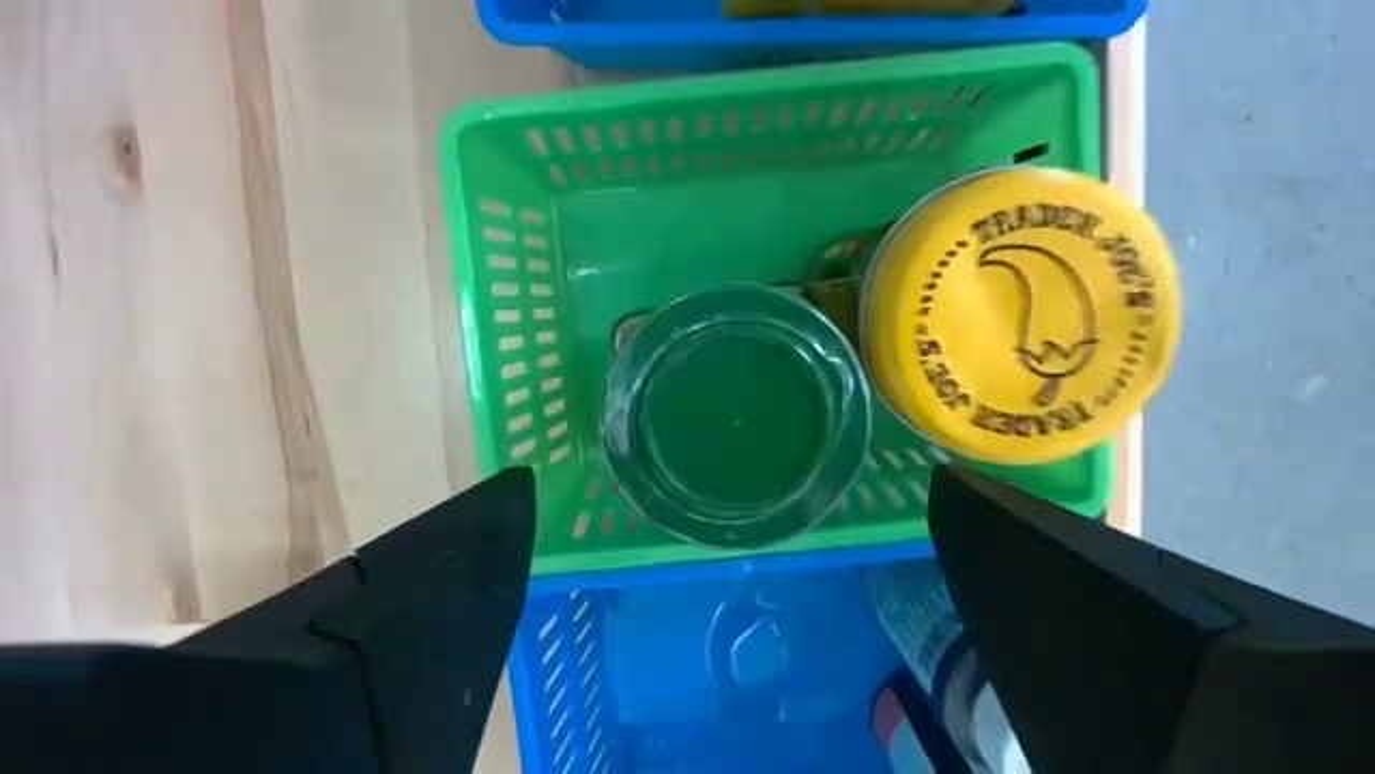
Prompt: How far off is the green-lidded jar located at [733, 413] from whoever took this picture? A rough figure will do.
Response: The picture puts the green-lidded jar located at [733, 413] at a depth of 115 millimetres.

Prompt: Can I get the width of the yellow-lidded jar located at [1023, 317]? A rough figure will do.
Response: Side to side, the width of the yellow-lidded jar located at [1023, 317] is about 51 millimetres.

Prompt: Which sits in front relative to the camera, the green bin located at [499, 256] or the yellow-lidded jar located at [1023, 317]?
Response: When the green bin located at [499, 256] and the yellow-lidded jar located at [1023, 317] are compared by distance to the camera, the closer is the yellow-lidded jar.

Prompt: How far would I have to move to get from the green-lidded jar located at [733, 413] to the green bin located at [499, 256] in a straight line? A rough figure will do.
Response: Going straight from the green-lidded jar located at [733, 413] to the green bin located at [499, 256] covers 91 millimetres.

